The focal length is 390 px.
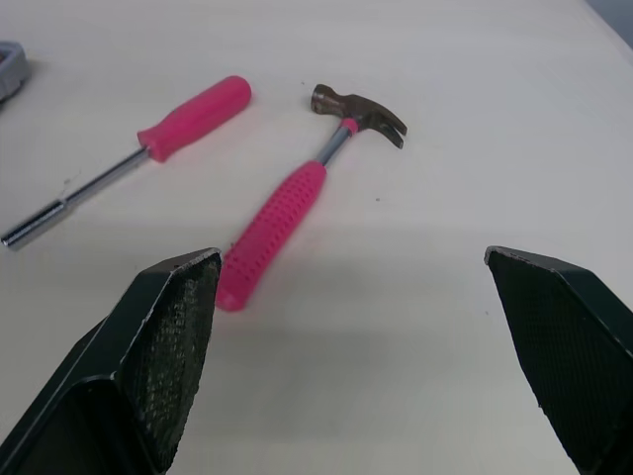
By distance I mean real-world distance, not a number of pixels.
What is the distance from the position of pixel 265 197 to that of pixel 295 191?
0.056 ft

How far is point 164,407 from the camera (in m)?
0.066

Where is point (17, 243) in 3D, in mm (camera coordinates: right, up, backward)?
(-147, -4, -191)

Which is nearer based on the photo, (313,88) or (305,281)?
(305,281)

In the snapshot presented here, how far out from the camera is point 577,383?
0.067 meters

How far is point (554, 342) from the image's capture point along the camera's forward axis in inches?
2.90

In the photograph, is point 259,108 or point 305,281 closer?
point 305,281

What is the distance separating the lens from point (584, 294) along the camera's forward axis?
0.220 ft

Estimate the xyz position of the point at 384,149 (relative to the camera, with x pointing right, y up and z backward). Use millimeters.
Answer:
(43, 54, -246)

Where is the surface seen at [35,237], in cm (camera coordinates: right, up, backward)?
(-14.1, -0.1, -19.4)

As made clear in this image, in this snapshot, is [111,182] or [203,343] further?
[111,182]

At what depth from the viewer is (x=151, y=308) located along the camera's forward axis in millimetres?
64

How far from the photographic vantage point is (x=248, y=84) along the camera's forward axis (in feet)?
0.882

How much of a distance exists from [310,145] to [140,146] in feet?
0.338

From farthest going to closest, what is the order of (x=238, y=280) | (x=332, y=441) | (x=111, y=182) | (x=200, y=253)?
(x=111, y=182), (x=238, y=280), (x=332, y=441), (x=200, y=253)

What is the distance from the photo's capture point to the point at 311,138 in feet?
0.820

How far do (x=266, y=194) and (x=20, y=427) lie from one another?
0.566 ft

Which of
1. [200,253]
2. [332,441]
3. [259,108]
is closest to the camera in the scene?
[200,253]

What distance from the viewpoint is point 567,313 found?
69 mm

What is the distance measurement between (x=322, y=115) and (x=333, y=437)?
0.205m

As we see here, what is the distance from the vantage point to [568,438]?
0.070 meters

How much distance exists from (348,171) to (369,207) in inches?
1.23

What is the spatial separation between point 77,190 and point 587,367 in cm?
23.3
